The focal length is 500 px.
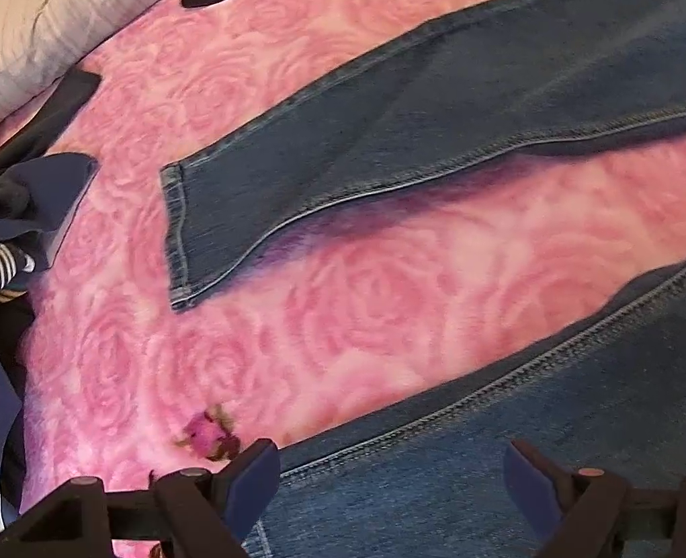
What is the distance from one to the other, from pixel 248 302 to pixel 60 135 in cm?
44.6

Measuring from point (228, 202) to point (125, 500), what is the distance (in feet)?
1.116

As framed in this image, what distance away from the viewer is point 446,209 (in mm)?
331

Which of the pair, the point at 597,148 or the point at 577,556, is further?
the point at 597,148

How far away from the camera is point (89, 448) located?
1.234 ft

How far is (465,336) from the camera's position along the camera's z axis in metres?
0.296

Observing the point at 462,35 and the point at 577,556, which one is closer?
the point at 577,556

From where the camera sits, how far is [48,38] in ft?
1.860

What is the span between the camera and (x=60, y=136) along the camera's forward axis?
0.582 meters

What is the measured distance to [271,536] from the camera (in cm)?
28.9

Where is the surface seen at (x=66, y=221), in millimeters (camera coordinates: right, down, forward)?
(-313, -73, 501)

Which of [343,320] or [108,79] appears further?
[108,79]

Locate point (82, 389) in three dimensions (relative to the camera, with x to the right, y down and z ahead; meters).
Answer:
(-0.242, 0.092, 0.404)

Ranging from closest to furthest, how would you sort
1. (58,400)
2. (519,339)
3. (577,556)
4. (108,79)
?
(577,556)
(519,339)
(58,400)
(108,79)

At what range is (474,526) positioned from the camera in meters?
0.251

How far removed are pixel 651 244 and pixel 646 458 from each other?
133 mm

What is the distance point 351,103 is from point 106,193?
0.281m

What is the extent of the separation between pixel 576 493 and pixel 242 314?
304 millimetres

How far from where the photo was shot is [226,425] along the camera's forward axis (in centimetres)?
33.8

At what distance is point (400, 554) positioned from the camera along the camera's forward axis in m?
0.261

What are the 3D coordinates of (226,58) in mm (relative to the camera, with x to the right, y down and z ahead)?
(-128, -235, 486)

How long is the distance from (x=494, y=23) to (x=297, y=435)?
1.180 ft

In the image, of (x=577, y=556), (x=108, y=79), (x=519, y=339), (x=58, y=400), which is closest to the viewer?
(x=577, y=556)
